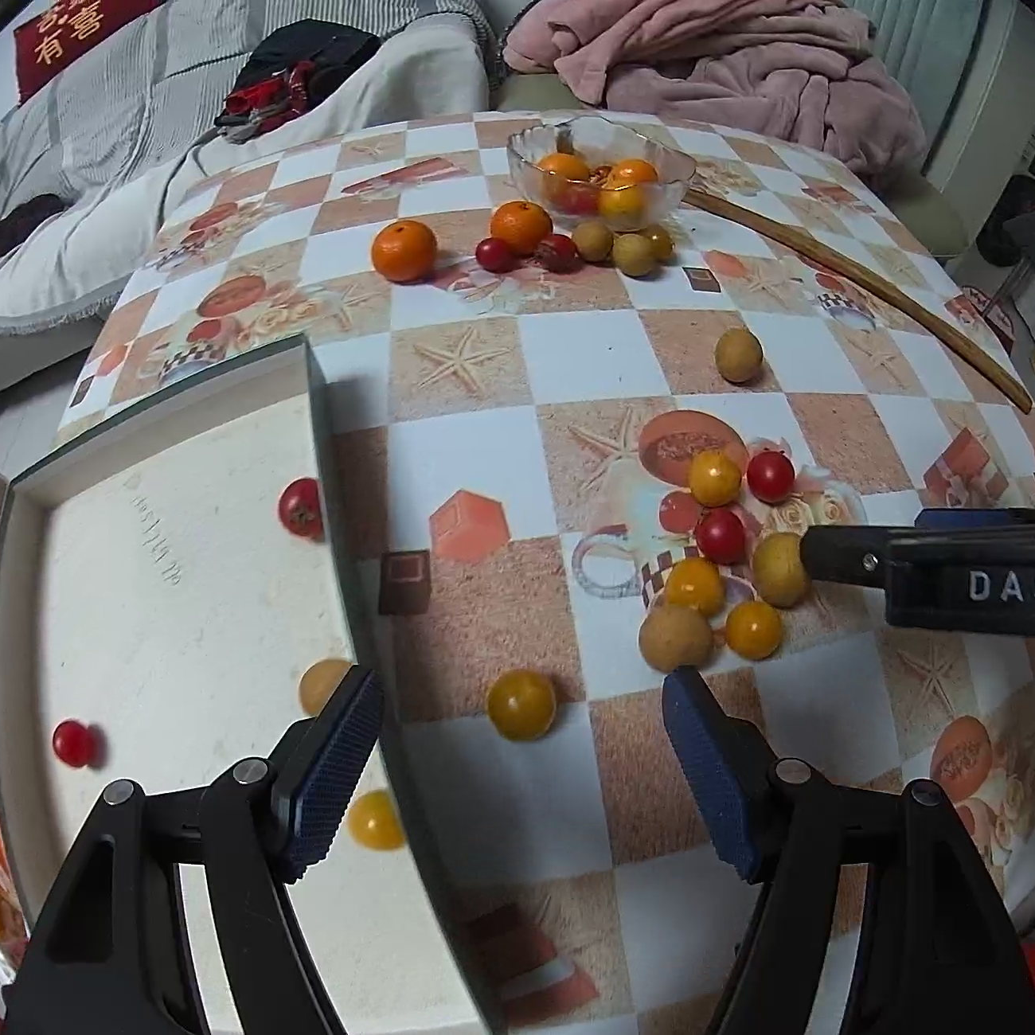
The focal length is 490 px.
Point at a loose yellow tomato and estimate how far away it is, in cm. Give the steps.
Location: (521, 704)
Edge pixels: (486, 705), (559, 705)
Span in the image = 559 - 486 = 73 px
Actual span ≈ 2.4 cm
Depth = focal length * actual span / span in the image = 490 * 2.4 / 73 = 16.1 cm
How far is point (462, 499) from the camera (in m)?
0.20
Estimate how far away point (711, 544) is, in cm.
17.7
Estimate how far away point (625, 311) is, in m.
0.24
